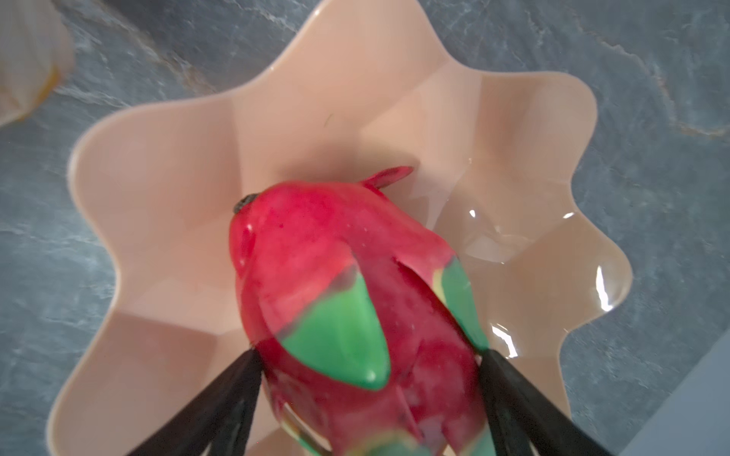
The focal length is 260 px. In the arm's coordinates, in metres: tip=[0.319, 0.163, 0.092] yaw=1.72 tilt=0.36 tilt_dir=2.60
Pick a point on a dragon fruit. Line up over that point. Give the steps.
Dragon fruit: at (316, 257)
Where the gripper would land: (365, 366)
Error right in the picture ≈ -0.017 m
Error up in the picture ≈ 0.043 m
Picture right, in the arm's axes = (cos(yaw), sin(yaw)) = (cos(1.72), sin(1.72)) = (-0.149, 0.989)
Picture up, in the arm's axes = (-sin(yaw), cos(yaw)) = (-0.989, -0.149)
Move = error right × picture right + error up × picture up = -0.017 × (-0.149, 0.989) + 0.043 × (-0.989, -0.149) = (-0.040, -0.023) m
Goal = tip + move = (0.319, 0.163) + (-0.040, -0.023) = (0.279, 0.140) m
Distance to move = √((-0.040)² + (-0.023)²) = 0.046 m
Lined up already (within 0.02 m)? 0.046 ≥ 0.02, so no
